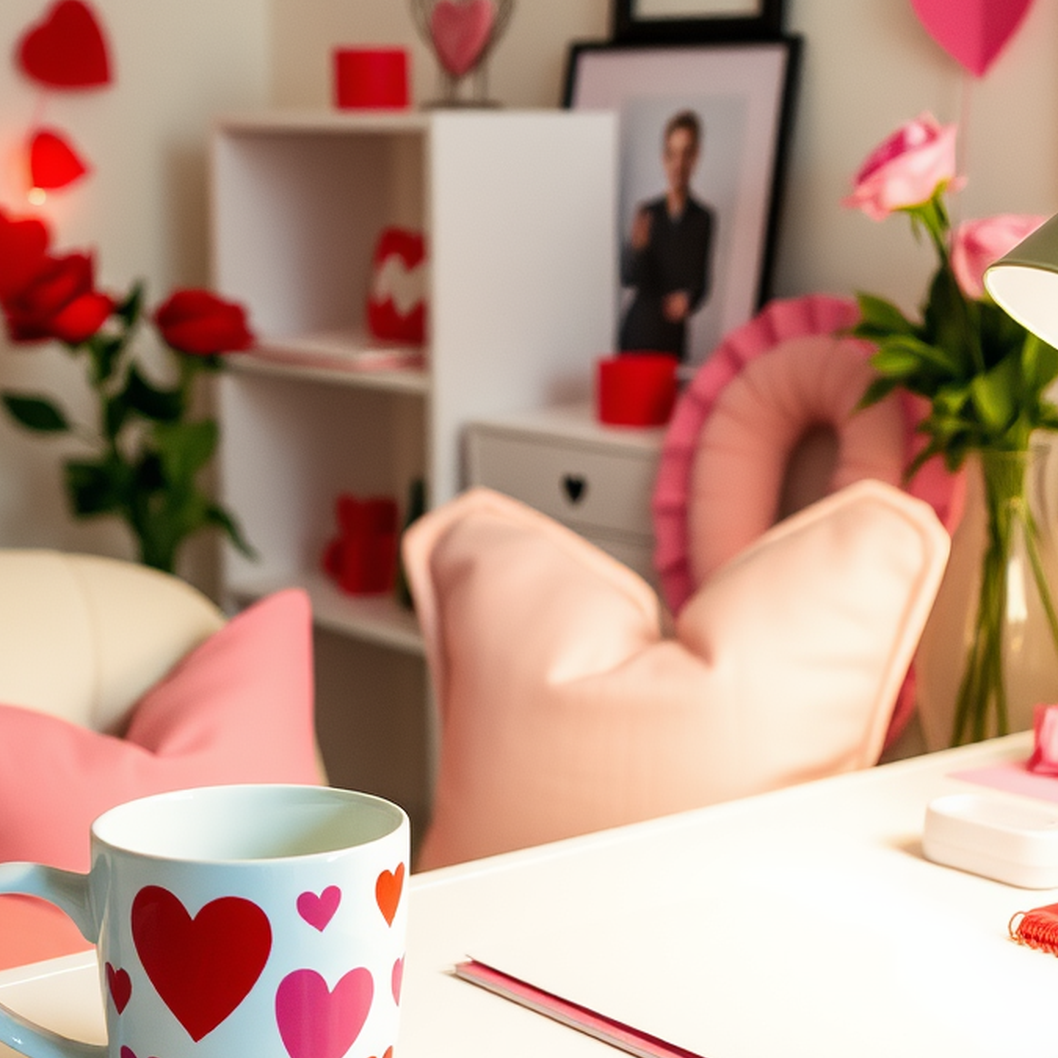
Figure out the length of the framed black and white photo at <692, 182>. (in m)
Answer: 0.333m
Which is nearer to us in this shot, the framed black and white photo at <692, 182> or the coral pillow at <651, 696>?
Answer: the coral pillow
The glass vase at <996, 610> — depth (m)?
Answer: 2.698m
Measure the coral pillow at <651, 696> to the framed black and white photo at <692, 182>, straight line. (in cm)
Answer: 97.6cm
